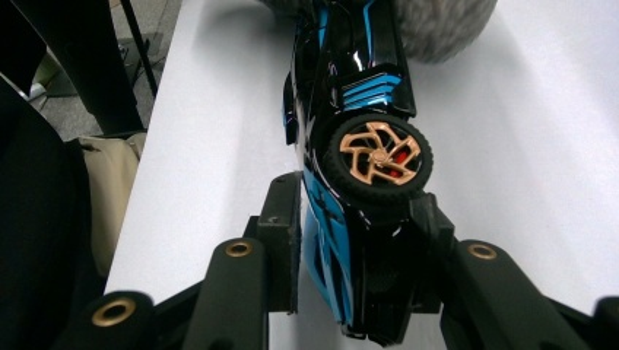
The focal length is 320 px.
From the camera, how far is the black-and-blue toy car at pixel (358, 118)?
About 2.4 in from the camera.
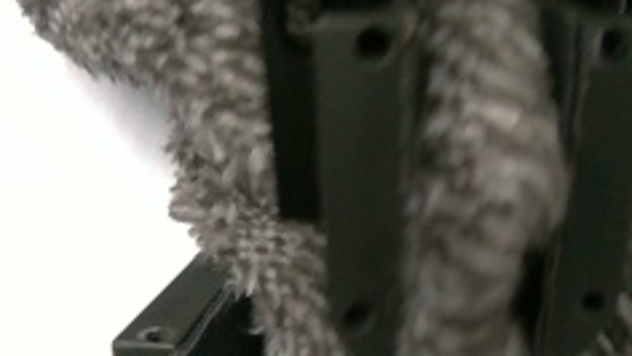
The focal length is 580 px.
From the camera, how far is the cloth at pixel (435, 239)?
About 1.8 in from the camera.
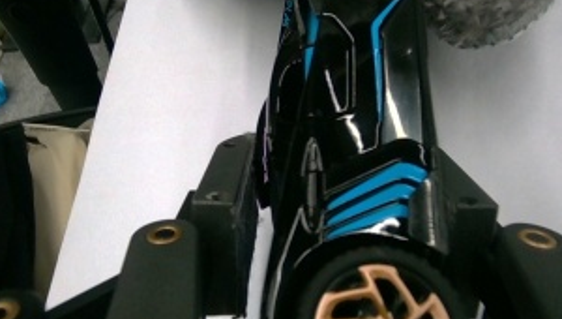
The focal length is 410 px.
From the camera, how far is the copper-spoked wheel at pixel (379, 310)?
About 2.0 in from the camera.
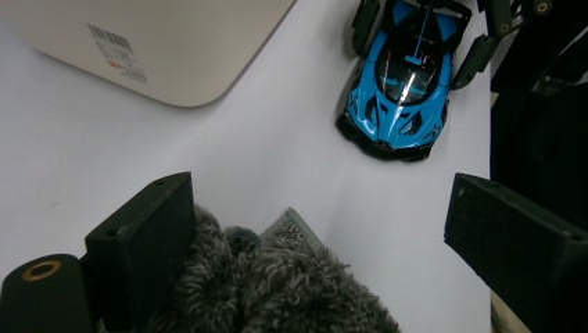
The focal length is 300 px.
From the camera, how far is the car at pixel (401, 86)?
About 8.2 in from the camera.
